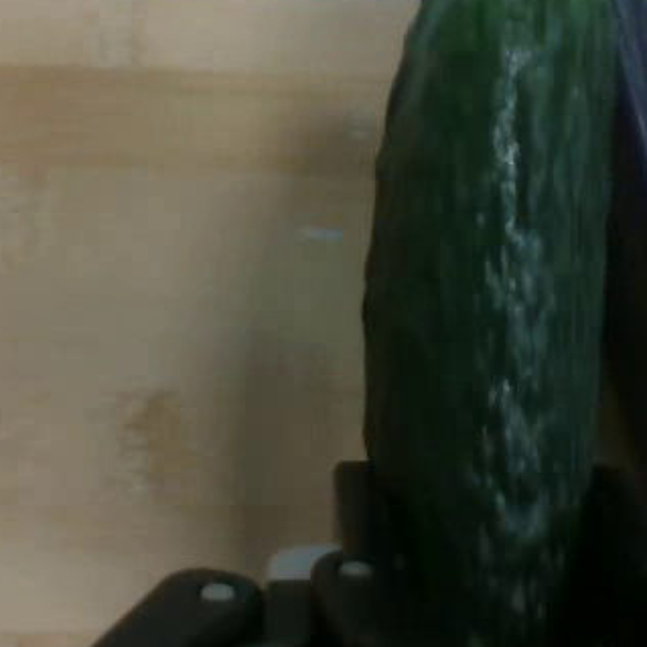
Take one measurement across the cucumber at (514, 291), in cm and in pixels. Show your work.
Actual size ~ 3.2 cm
Edge pixels: (366, 283), (603, 297)
Apparent size = sqrt((603 - 366)**2 + (297 - 283)**2) = 237 px
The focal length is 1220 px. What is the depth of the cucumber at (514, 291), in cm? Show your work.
Depth = focal length * actual size / apparent size = 1220 * 3.2 / 237 = 16.5 cm
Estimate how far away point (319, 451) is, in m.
0.251
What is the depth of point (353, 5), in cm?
28.0
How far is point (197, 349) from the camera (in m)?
0.254
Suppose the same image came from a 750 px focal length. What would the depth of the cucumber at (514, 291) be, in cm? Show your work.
Depth = focal length * actual size / apparent size = 750 * 3.2 / 237 = 10.1 cm
